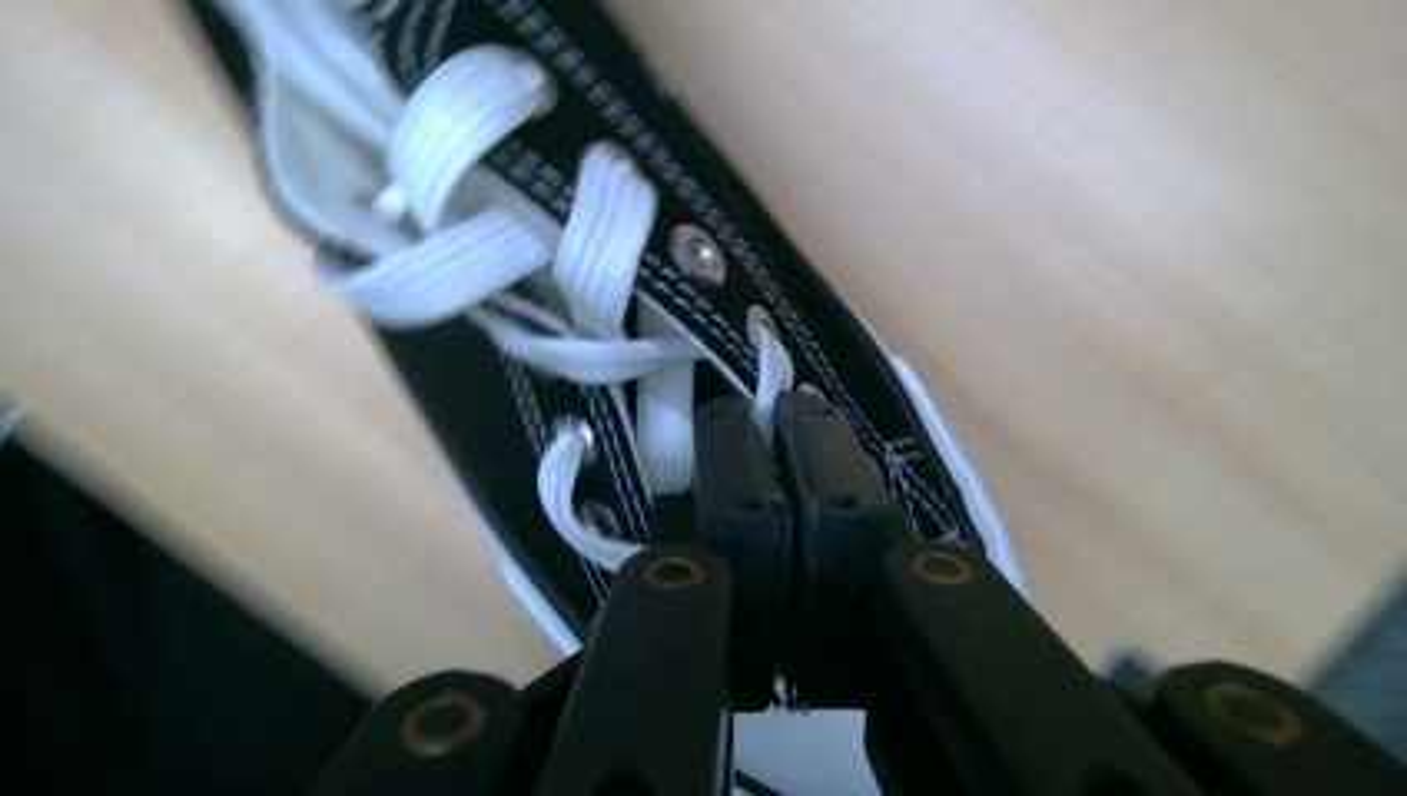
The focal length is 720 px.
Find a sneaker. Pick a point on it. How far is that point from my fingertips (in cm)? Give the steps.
Where the fingertips would meet: pixel (759, 439), depth ≈ 11.2 cm
Sneaker: pixel (572, 273), depth ≈ 11.7 cm
Ahead = object depth − fingertip depth = 11.7 − 11.2 = 0.5 cm
Right of the fingertips ≈ -3.0 cm
Down from the fingertips ≈ -2.7 cm
Straight-line distance = √(ahead² + right² + down²) = √(0.5² + (-3.0)² + (-2.7)²) = 4.1 cm
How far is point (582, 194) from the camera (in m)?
0.116
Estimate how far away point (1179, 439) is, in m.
0.181
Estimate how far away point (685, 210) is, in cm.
12.9
